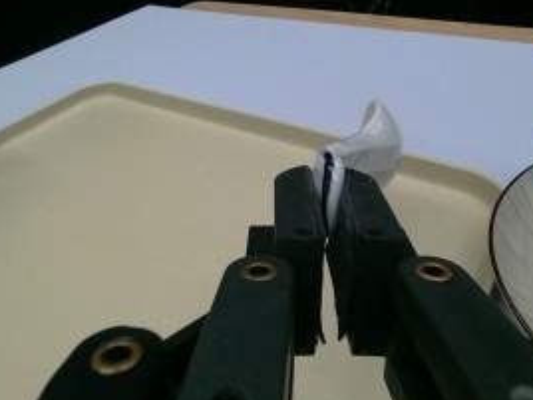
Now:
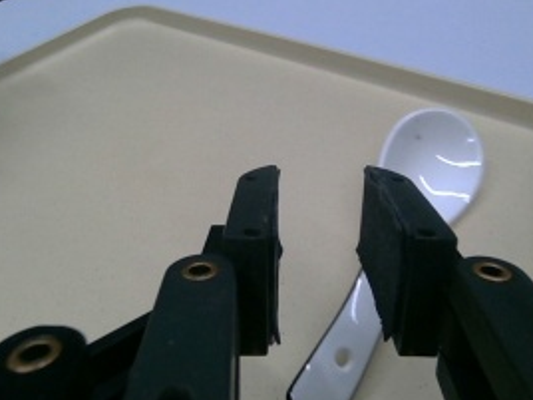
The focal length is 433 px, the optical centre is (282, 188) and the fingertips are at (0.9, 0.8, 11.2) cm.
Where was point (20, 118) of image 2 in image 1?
out of view
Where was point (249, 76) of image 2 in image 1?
[210, 148]
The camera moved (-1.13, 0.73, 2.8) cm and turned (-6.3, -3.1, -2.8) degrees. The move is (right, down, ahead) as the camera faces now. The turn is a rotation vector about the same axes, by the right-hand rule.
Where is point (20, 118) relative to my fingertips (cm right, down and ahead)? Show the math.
Match in image 1: out of view, so can't triangulate
Estimated depth ~ 28.3 cm
Right of the camera ~ -17.3 cm
Down from the camera ~ -4.6 cm
From the fingertips = (right, down, depth) - fingertips = (-17.3, -4.6, 28.3) - (0.9, 0.8, 11.2) = (-18.2, -5.4, 17.1) cm
If I closed now, would that point be between the fingertips? no
